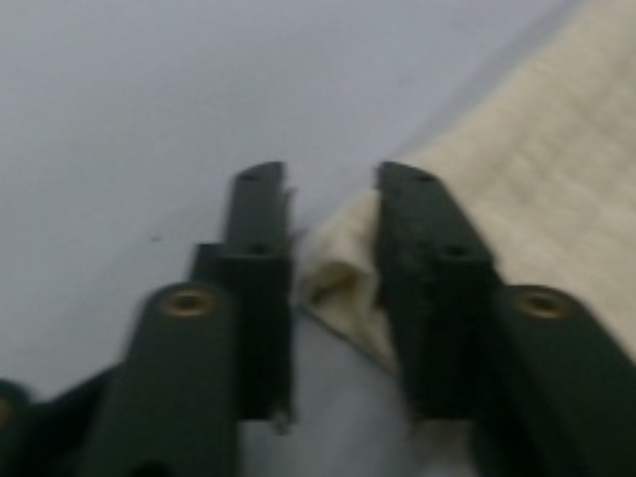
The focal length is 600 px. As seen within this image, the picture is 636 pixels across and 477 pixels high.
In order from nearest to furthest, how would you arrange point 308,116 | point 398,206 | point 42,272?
point 398,206 → point 42,272 → point 308,116

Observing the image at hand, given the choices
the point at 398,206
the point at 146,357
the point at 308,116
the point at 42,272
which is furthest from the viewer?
the point at 308,116

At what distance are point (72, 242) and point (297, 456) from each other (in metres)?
0.058

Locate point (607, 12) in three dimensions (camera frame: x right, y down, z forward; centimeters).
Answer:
(6.8, -5.4, 14.2)

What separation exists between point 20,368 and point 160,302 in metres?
0.044

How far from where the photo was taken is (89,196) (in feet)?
0.384

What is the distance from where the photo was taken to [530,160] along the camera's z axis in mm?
111

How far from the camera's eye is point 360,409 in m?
0.102

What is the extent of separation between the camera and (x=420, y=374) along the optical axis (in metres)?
0.079

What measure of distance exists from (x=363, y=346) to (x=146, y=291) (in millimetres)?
41

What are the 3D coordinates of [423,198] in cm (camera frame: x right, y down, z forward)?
(1.6, -0.6, 9.0)

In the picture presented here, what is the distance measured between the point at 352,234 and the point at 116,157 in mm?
55

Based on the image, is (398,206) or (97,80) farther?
(97,80)

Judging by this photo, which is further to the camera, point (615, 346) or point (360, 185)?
point (360, 185)

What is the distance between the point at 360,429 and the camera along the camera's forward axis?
0.330 ft

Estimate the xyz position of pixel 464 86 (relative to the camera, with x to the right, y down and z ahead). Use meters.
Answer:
(0.034, -0.035, 0.138)

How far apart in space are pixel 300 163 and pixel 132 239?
37 mm

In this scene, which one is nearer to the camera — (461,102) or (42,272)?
(42,272)

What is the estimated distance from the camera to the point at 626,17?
0.458ft

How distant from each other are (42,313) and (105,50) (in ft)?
0.212

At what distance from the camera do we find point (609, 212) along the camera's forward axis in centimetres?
10.6

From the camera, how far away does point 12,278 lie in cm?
10.8

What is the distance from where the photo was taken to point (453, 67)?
14.0 centimetres
